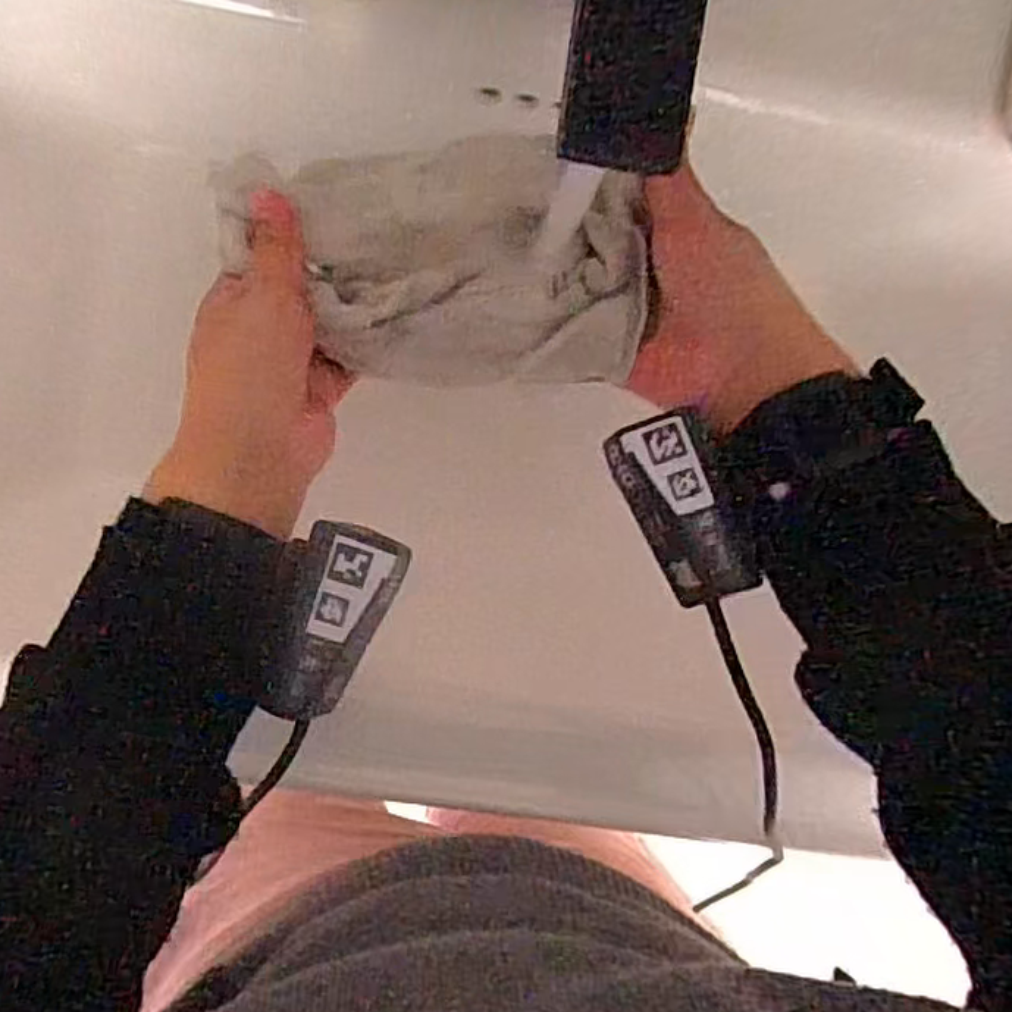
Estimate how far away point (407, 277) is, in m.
0.341
